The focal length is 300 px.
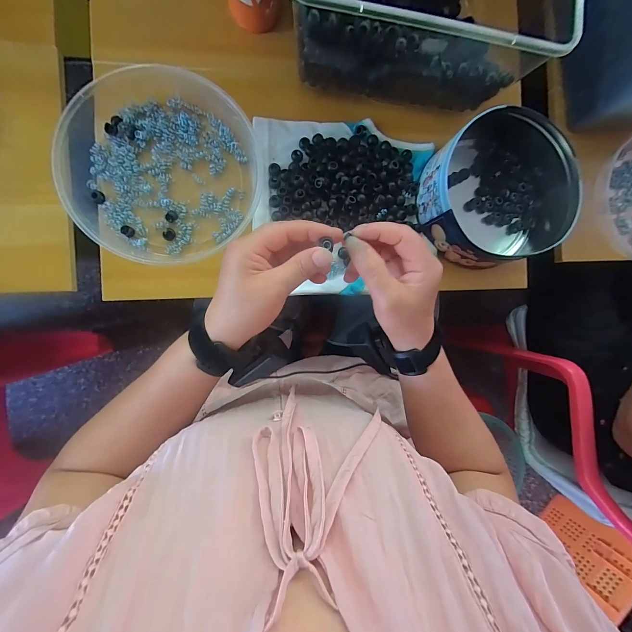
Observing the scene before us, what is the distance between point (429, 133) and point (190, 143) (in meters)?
0.34

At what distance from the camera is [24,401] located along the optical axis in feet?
2.61

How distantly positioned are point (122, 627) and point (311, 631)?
0.10 metres

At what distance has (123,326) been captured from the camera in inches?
34.36

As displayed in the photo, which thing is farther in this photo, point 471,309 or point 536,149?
point 471,309

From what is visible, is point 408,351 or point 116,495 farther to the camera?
point 408,351

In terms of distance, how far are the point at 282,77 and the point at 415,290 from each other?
15.03 inches

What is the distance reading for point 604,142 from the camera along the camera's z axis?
504 mm

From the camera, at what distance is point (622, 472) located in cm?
50.8

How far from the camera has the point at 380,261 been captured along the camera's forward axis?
270 mm

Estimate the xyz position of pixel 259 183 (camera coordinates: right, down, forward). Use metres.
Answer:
(-0.075, -0.176, 0.401)

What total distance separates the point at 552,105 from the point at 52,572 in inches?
32.17

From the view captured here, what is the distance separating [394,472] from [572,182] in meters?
0.43

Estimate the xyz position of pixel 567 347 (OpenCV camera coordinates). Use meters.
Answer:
(0.484, 0.061, 0.580)

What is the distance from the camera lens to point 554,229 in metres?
0.41

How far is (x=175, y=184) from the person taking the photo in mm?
387

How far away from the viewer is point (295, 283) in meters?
0.26

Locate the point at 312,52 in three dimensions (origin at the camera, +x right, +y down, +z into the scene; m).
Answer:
(-0.004, -0.298, 0.341)

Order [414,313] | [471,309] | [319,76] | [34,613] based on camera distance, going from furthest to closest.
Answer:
[471,309]
[319,76]
[414,313]
[34,613]

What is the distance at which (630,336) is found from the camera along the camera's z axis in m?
0.56

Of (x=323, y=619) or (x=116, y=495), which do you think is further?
(x=116, y=495)

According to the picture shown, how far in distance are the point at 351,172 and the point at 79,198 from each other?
0.34 m

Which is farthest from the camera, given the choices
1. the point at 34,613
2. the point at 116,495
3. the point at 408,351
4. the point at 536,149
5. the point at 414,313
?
the point at 536,149
